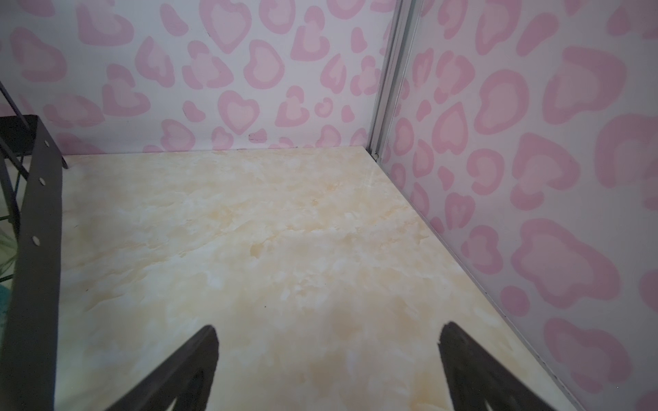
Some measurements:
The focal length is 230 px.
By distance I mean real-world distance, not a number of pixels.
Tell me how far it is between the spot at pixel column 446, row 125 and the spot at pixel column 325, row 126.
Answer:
It comes to 23.8 cm.
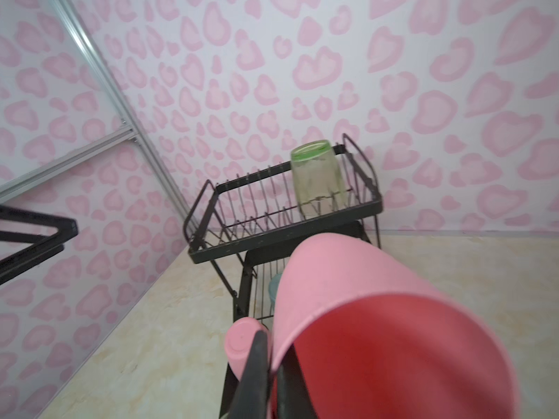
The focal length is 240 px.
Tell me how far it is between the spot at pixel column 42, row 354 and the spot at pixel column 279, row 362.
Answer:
It comes to 81.4 cm.
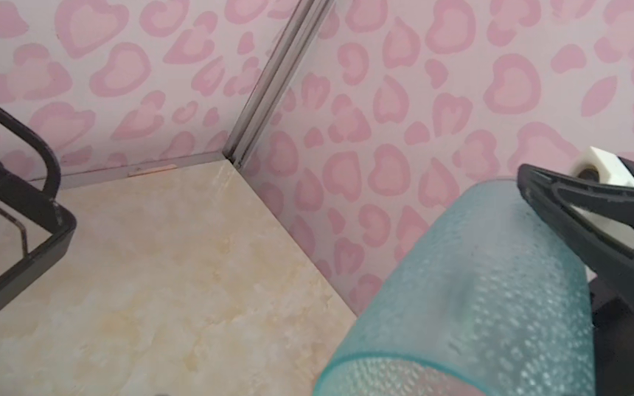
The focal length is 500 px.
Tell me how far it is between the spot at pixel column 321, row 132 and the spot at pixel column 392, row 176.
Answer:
It comes to 13.5 cm.
